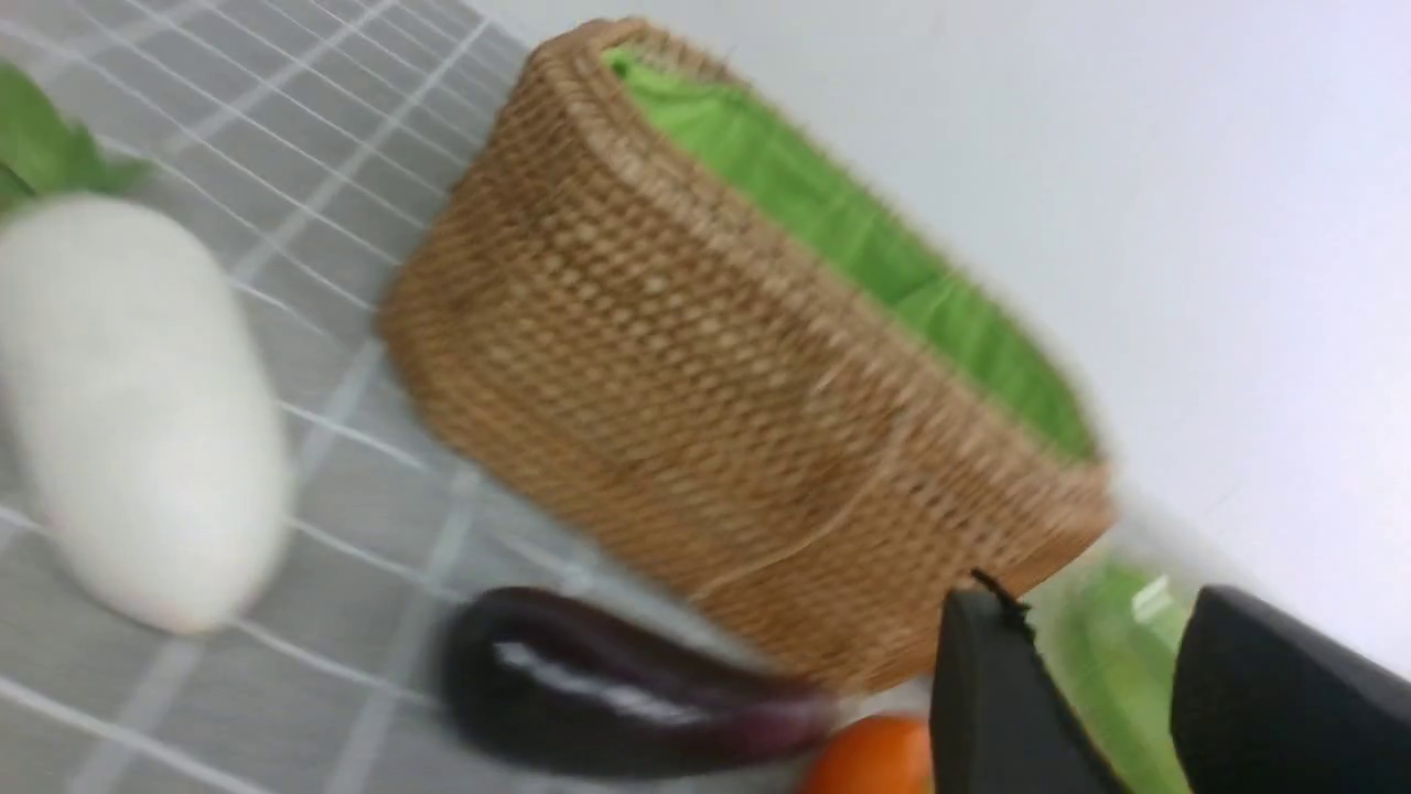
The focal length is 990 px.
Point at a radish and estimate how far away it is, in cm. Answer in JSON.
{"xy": [132, 409], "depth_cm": 22.6}
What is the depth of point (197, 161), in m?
0.381
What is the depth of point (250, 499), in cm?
24.8
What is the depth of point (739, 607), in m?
0.355
